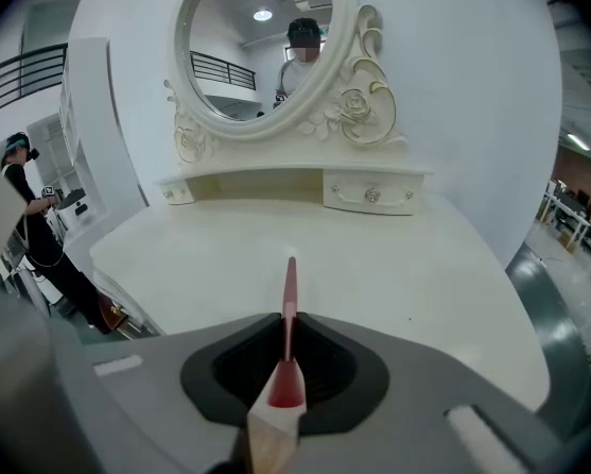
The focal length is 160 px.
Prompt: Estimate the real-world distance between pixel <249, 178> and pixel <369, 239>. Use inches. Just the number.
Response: 13.3

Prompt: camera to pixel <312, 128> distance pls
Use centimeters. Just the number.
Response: 31.3

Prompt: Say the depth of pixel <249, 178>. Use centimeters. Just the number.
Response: 40.7

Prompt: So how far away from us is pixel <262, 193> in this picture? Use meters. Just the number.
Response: 0.406

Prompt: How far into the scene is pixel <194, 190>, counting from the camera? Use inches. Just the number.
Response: 16.3

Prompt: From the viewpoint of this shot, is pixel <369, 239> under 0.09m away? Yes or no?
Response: no

